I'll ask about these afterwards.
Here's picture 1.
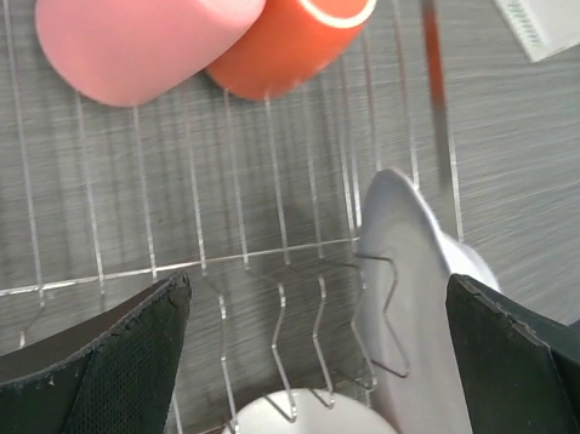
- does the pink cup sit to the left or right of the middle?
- left
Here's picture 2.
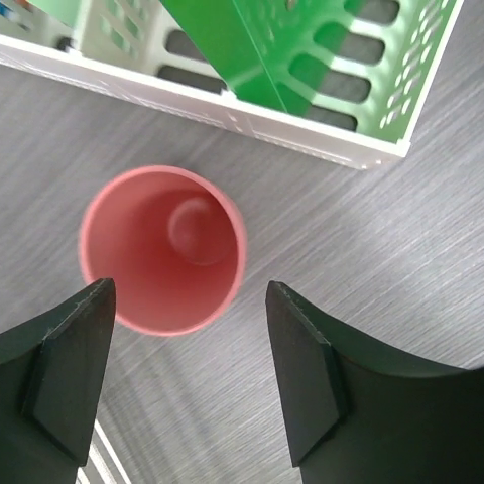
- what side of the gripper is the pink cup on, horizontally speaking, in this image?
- left
